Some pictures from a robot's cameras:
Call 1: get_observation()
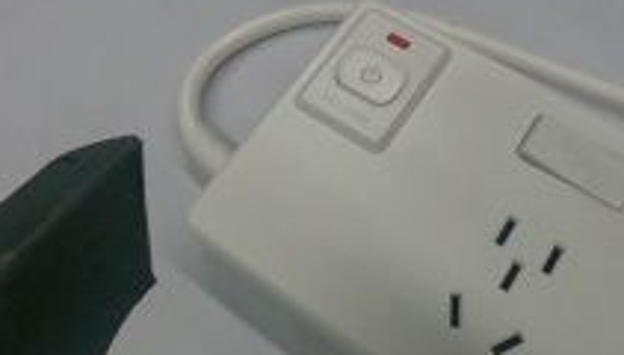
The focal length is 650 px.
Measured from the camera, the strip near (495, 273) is 153mm away.
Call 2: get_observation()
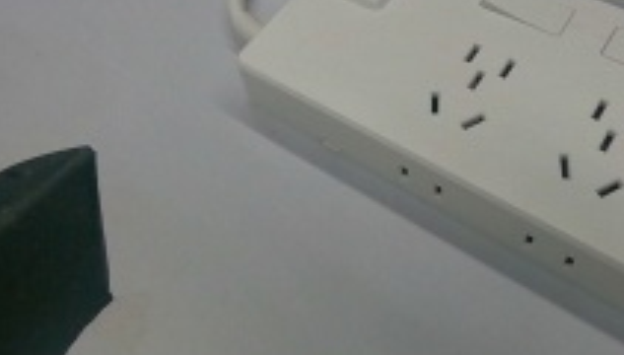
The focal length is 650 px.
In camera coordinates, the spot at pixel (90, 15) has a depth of 278mm.
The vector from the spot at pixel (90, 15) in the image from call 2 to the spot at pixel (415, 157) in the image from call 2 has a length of 164mm.
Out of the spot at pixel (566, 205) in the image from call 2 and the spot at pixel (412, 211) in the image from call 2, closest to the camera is the spot at pixel (566, 205) in the image from call 2.
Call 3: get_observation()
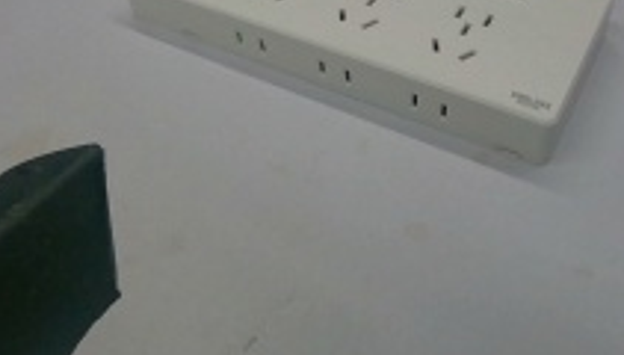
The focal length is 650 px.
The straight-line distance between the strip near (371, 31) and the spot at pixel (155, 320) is 139mm.
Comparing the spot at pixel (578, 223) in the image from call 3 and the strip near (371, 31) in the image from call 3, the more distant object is the strip near (371, 31) in the image from call 3.
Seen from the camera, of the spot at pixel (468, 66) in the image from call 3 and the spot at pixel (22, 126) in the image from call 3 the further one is the spot at pixel (22, 126) in the image from call 3.
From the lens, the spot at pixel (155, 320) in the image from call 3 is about 224mm away.
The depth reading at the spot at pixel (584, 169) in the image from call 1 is 159mm.
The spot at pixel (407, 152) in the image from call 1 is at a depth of 167mm.
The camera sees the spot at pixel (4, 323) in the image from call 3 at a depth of 71mm.
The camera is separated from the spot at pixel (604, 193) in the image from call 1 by 157mm.
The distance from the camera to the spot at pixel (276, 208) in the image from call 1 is 166mm.
